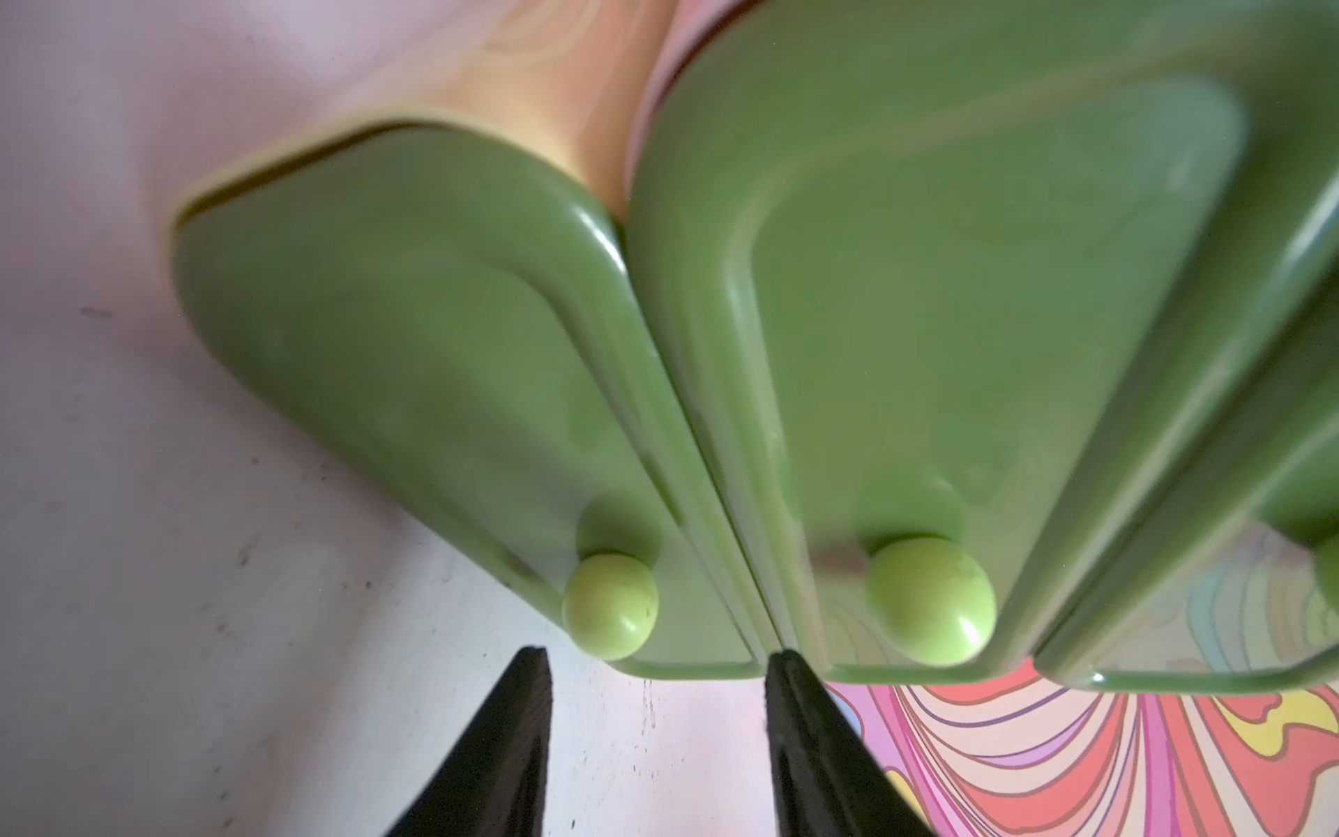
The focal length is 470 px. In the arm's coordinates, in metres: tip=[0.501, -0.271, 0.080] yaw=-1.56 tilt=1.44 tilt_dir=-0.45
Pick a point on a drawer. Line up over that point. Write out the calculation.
Drawer: at (983, 222)
Where the gripper would land: (422, 688)
Error right in the image: about -0.065 m (measured parallel to the ground, though from here the point appears right of the landing spot)
Error up in the image: about 0.029 m
Image right, in the arm's axes = (cos(yaw), sin(yaw)) = (cos(-1.56), sin(-1.56)) = (0.011, -1.000)
Image up, in the arm's axes = (-sin(yaw), cos(yaw)) = (1.000, 0.011)
Move = error right * image right + error up * image up = -0.065 * (0.011, -1.000) + 0.029 * (1.000, 0.011) = (0.028, 0.065) m
New position = tip + move = (0.501, -0.271) + (0.028, 0.065) = (0.529, -0.206) m
Length of the move = sqrt(0.028^2 + 0.065^2) = 0.071 m
Lined up to begin with (within 0.02 m)? 0.071 >= 0.02, so no
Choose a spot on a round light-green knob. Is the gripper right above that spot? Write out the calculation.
Round light-green knob: at (927, 588)
Where the gripper would land: (422, 688)
Error right in the image: about 0.001 m
Error up in the image: about 0.012 m
Image right, in the arm's axes = (cos(yaw), sin(yaw)) = (cos(-1.56), sin(-1.56)) = (0.011, -1.000)
Image up, in the arm's axes = (-sin(yaw), cos(yaw)) = (1.000, 0.011)
Move = error right * image right + error up * image up = 0.001 * (0.011, -1.000) + 0.012 * (1.000, 0.011) = (0.012, -0.001) m
New position = tip + move = (0.501, -0.271) + (0.012, -0.001) = (0.513, -0.272) m
Length of the move = sqrt(0.012^2 + (-0.001)^2) = 0.012 m
Lined up (within 0.02 m)? 0.012 < 0.02, so yes
